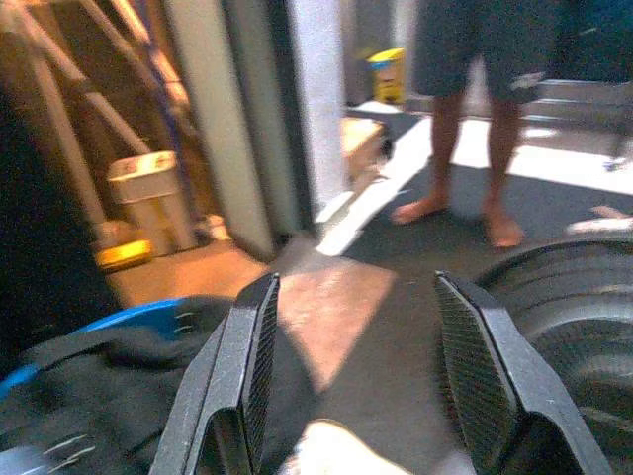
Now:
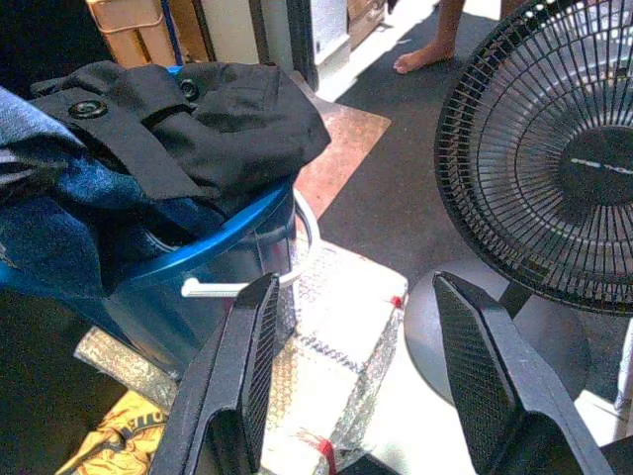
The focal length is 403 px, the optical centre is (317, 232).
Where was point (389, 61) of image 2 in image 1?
[390, 212]
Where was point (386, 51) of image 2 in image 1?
[386, 202]
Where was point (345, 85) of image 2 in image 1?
[348, 238]
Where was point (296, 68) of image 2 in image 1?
[303, 227]
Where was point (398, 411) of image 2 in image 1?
out of view
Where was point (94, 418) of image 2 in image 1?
out of view
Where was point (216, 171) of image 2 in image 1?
out of view
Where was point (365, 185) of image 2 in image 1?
[373, 347]
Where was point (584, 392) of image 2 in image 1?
out of view
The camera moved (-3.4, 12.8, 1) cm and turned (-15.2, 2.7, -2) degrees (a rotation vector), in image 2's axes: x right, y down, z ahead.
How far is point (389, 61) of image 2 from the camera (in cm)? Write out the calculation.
Match in image 1: (390, 212)
Lens distortion: small
Corrected for the turn = (390, 212) rotated by (15.2, -2.7, 2) degrees = (376, 104)
Disparity in y = 104 - 61 = 43 px
Pixels from centre = 104 - 232 = -128 px
Depth = (focal length × move down - pixels from centre × move ahead) / disparity = (403 × 12.8 - (-128) × 1) / 43 = (5158.4 - (-128)) / 43 = 5286.4 / 43 = 122.9 cm
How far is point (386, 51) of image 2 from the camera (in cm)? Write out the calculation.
Match in image 1: (386, 202)
Lens distortion: small
Corrected for the turn = (386, 202) rotated by (15.2, -2.7, 2) degrees = (373, 93)
Disparity in y = 93 - 51 = 42 px
Pixels from centre = 93 - 232 = -139 px
Depth = (focal length × move down - pixels from centre × move ahead) / disparity = (403 × 12.8 - (-139) × 1) / 42 = (5158.4 - (-139)) / 42 = 5297.4 / 42 = 126.1 cm
